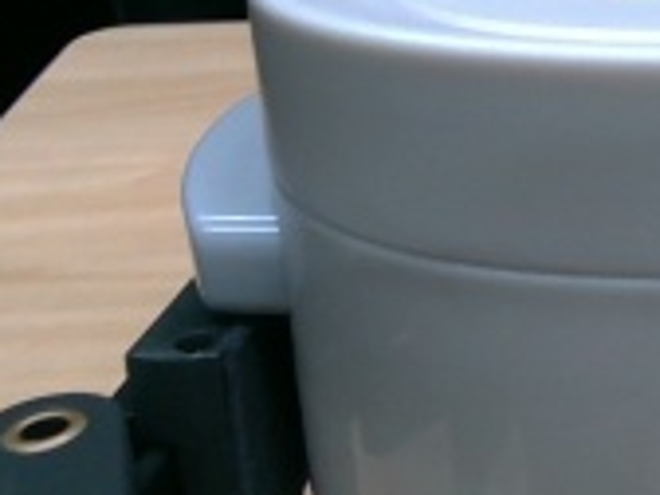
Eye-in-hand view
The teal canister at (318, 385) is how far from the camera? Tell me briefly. The camera can't see the teal canister from here.
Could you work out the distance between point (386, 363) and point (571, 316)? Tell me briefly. From point (386, 363) to point (571, 316) it is 1.6 cm.
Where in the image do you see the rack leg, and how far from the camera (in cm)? I can't spot any rack leg.
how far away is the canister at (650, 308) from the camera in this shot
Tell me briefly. The canister at (650, 308) lies at roughly 5.6 cm from the camera.
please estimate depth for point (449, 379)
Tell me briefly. The range from the camera to point (449, 379) is 6.4 cm.
